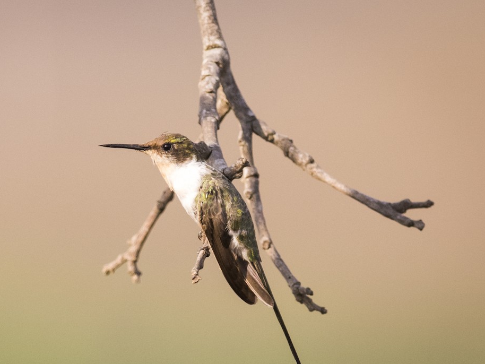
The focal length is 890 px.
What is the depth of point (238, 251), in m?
0.251
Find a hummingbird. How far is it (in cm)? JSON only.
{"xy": [215, 219], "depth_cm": 24.9}
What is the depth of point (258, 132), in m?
0.283
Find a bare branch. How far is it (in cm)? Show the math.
Pixel: (262, 227)
Edges: (241, 124), (308, 310)
Size in pixels = sqrt((308 - 241)^2 + (310 - 124)^2) = 198 px
Real size: about 5.6 cm
Depth = focal length * real size / size in pixels = 890 * 5.6 / 198 = 25.2 cm
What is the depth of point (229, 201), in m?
0.254
